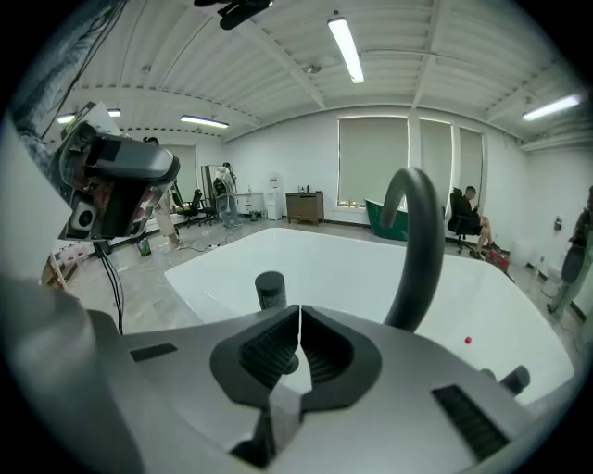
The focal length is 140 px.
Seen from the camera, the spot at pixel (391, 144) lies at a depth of 248.0 centimeters.
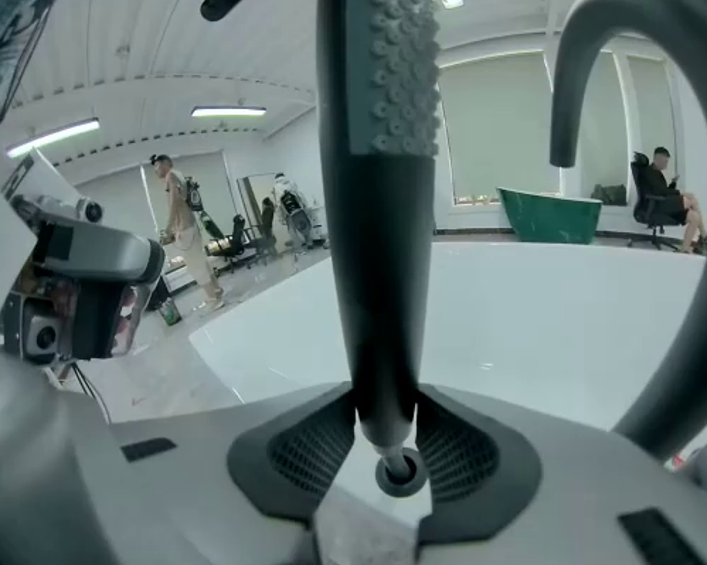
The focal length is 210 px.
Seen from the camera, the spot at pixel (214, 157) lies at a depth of 391.8 centimeters.
